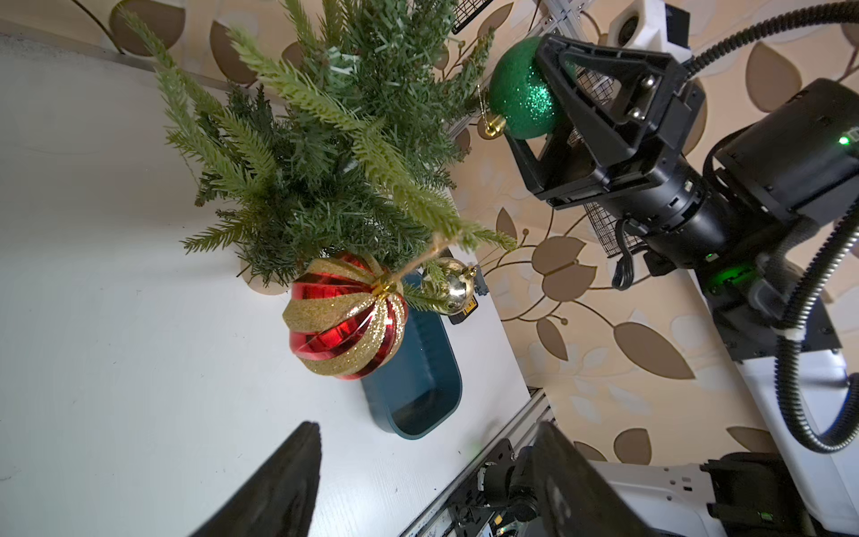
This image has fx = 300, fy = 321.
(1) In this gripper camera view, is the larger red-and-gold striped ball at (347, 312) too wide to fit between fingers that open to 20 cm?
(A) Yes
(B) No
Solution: (B) No
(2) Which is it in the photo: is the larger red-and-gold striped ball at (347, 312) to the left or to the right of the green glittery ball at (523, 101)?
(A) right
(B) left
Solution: (B) left
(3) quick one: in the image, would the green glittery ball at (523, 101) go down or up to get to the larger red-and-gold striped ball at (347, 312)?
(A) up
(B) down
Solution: (B) down
